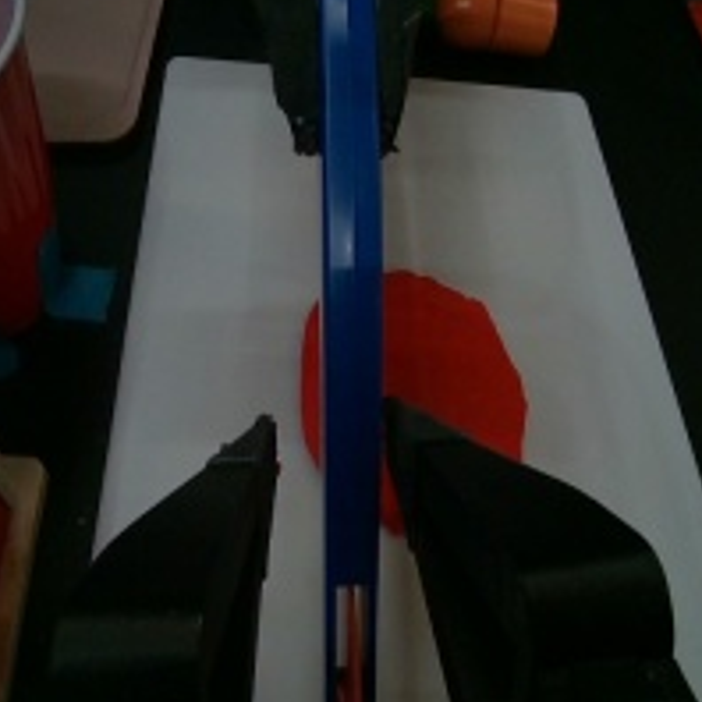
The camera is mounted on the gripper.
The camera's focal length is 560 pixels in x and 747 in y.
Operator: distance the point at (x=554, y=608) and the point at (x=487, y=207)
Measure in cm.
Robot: About 24.3 cm
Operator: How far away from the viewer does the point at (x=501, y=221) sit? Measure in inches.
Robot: About 11.6 in
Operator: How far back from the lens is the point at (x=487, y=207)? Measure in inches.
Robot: About 11.7 in
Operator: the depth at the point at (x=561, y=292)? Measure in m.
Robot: About 0.282 m
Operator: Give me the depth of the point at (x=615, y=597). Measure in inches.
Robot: About 2.9 in
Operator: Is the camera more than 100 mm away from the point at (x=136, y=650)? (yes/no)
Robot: No
